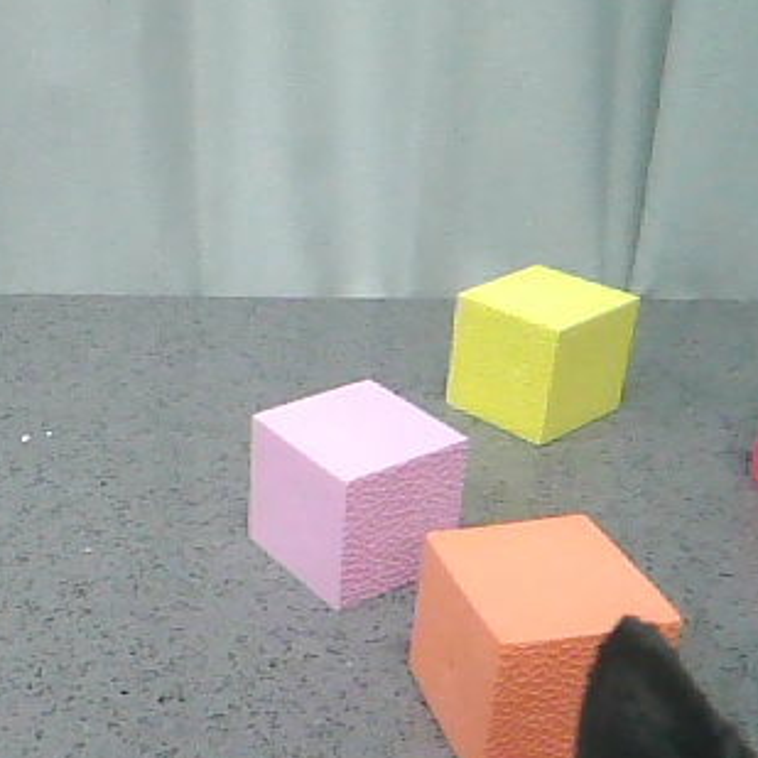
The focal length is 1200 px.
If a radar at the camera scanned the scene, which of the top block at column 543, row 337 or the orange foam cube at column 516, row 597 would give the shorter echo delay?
The orange foam cube.

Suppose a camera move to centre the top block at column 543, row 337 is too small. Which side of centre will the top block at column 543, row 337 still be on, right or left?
Right.

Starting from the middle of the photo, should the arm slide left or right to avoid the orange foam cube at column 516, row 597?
Left.

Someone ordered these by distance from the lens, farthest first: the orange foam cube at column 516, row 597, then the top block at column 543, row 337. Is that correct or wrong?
Wrong.

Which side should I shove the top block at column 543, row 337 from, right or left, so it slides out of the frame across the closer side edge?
Left.

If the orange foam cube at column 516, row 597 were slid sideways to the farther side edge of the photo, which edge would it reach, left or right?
Left.

